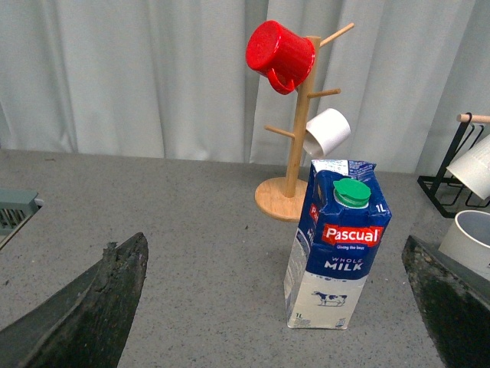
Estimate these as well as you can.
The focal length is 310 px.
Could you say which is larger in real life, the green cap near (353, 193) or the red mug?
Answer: The red mug
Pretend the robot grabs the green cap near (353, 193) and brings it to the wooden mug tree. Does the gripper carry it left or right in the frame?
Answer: Left
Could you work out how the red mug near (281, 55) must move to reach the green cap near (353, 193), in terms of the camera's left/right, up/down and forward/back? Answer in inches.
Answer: Right: 2.0 inches; down: 6.8 inches; back: 4.6 inches
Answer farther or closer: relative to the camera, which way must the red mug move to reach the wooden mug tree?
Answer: Farther
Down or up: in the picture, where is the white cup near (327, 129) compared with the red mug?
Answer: Down
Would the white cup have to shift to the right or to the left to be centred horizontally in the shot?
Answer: Left
